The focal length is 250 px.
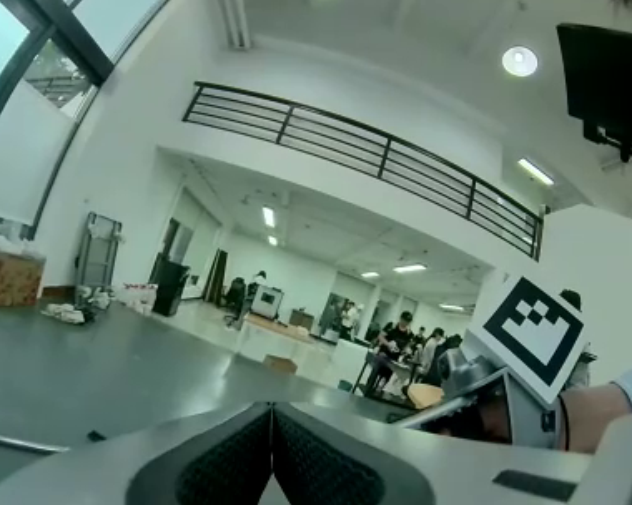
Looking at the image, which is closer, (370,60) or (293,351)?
(293,351)

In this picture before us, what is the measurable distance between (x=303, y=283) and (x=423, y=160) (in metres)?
4.688

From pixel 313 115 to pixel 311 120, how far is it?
0.315 feet

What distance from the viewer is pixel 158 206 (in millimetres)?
3611

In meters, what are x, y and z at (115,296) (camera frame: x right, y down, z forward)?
(-2.814, 0.574, 2.837)

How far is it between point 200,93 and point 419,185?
3.546 m

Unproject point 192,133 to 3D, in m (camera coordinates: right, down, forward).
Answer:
(-1.650, -1.711, 3.119)

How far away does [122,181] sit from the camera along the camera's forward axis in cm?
258.0

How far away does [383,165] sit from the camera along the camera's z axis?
3573 mm

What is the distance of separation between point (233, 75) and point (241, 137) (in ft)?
4.573

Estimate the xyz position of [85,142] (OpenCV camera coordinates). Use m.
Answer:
(-2.260, -1.230, 1.849)

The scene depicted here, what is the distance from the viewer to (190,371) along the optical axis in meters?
1.858

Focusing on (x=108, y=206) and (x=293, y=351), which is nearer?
(x=108, y=206)

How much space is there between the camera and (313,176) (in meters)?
3.234

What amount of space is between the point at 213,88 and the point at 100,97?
1826mm

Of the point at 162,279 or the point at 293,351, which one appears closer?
the point at 293,351

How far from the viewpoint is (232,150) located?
3155 mm

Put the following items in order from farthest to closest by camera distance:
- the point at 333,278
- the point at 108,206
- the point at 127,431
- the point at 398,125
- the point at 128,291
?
the point at 333,278 → the point at 398,125 → the point at 128,291 → the point at 108,206 → the point at 127,431

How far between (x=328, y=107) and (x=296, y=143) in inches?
32.45

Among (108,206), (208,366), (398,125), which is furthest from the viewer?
(398,125)

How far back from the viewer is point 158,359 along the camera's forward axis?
1.783 meters

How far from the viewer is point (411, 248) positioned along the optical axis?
4709mm

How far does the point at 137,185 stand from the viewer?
2.905 m
